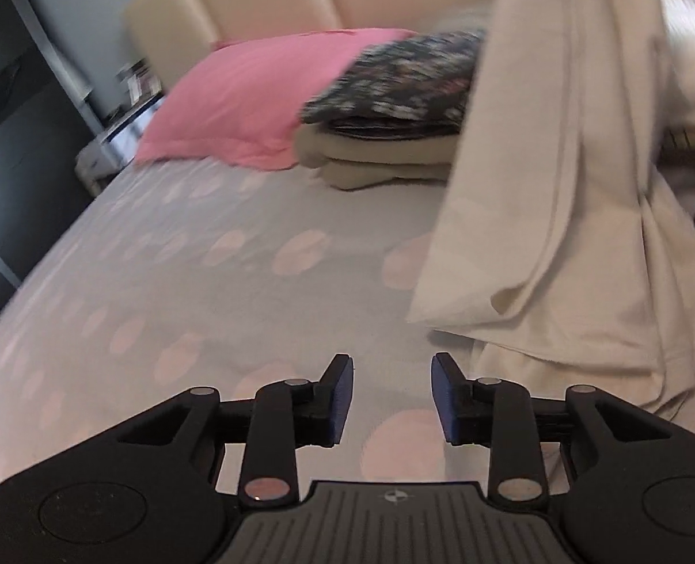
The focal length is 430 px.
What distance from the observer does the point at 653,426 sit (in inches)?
2.69

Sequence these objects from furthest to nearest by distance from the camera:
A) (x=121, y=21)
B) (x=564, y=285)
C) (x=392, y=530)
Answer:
(x=121, y=21)
(x=564, y=285)
(x=392, y=530)

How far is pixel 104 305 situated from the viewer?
0.58m

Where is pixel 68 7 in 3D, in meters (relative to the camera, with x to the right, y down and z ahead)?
(-1.473, -1.341, 1.503)

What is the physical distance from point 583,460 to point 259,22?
1.33 metres

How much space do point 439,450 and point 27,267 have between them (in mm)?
2333

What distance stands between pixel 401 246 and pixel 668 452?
0.982 feet

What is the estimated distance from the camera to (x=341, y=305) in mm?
331

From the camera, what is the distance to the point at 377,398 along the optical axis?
0.25 m

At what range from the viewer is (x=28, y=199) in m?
1.76

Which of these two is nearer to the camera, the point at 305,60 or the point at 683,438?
the point at 683,438

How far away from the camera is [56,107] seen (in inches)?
71.02

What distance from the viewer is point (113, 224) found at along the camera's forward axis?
868 mm

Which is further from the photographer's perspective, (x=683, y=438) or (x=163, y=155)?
(x=163, y=155)

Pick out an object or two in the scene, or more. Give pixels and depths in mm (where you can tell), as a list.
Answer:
- dotted bedspread (208, 281): 460 mm
- cream garment (577, 154)

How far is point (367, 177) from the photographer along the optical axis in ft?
1.48

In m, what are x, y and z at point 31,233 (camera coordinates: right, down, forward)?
(-1.661, -0.226, 1.795)

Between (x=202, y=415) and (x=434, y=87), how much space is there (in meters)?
0.39
